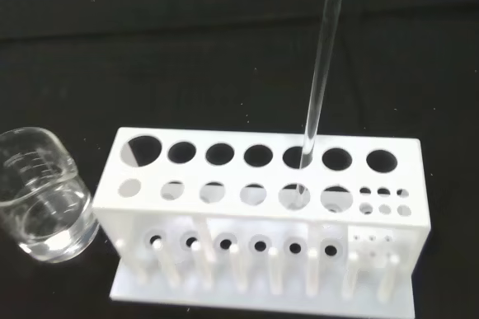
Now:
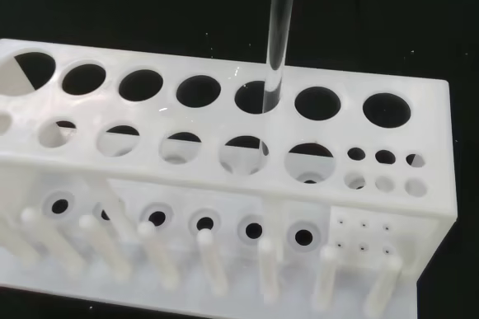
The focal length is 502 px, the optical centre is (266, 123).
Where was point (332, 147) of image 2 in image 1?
[349, 188]
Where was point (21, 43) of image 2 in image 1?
[135, 129]
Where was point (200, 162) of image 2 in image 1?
[267, 203]
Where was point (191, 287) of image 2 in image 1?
[257, 290]
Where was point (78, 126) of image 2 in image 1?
[185, 184]
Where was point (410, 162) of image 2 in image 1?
[399, 194]
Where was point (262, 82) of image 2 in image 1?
[300, 147]
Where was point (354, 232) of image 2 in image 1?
[365, 244]
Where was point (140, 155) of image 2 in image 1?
[228, 200]
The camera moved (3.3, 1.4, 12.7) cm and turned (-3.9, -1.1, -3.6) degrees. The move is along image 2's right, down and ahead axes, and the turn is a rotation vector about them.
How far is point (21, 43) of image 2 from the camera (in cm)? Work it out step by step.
Match in image 1: (135, 129)
Lens distortion: small
Corrected for the turn = (135, 129) rotated by (3.9, 1.1, 3.6) degrees = (146, 87)
Shift in x = 146 - 21 = 125 px
Pixels from centre = 146 - 266 = -120 px
Depth = (focal length × move right - pixels from centre × move ahead) / shift = (502 × 3.3 - (-120) × 12.7) / 125 = (1656.6 - (-1524)) / 125 = 3180.6 / 125 = 25.4 cm
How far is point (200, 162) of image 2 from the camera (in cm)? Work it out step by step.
Match in image 1: (267, 203)
Lens distortion: small
Corrected for the turn = (267, 203) rotated by (3.9, 1.1, 3.6) degrees = (273, 169)
Shift in x = 273 - 200 = 73 px
Pixels from centre = 273 - 266 = 7 px
Depth = (focal length × move right - pixels from centre × move ahead) / shift = (502 × 3.3 - 7 × 12.7) / 73 = (1656.6 - 88.9) / 73 = 1567.7 / 73 = 21.5 cm
